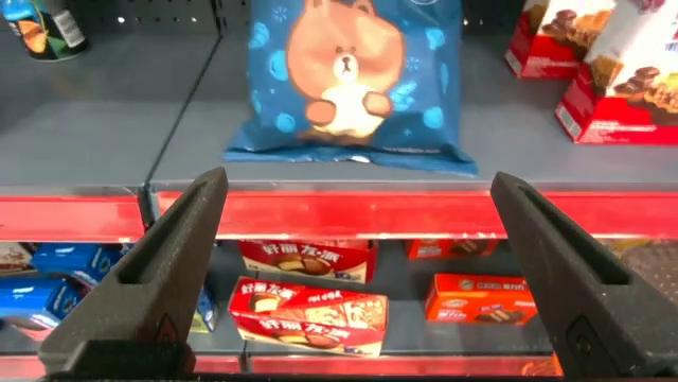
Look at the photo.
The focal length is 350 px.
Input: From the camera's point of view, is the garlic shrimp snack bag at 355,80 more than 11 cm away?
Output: yes
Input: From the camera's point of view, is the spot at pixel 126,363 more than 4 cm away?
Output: yes
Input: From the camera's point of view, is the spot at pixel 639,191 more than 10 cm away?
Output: yes
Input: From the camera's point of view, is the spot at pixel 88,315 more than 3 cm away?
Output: yes
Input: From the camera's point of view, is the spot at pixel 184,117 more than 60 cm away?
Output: no
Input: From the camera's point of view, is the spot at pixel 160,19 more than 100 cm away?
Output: no
